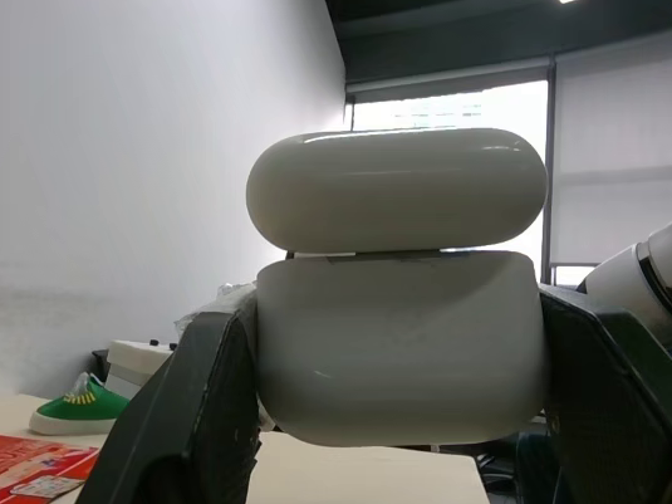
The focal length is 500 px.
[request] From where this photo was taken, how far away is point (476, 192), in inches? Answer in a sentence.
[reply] Relative to the camera, point (476, 192) sits at a depth of 3.3 inches.
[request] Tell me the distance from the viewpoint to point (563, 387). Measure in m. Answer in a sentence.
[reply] The z-distance from the camera to point (563, 387) is 0.083 metres.
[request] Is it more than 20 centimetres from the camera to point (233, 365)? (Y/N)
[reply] N.
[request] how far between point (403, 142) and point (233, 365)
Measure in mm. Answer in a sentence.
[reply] The actual distance between point (403, 142) and point (233, 365) is close to 47 millimetres.
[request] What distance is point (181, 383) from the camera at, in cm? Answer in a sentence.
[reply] From where the picture was taken, point (181, 383) is about 6.6 centimetres away.
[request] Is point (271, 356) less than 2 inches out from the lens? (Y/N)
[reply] N.
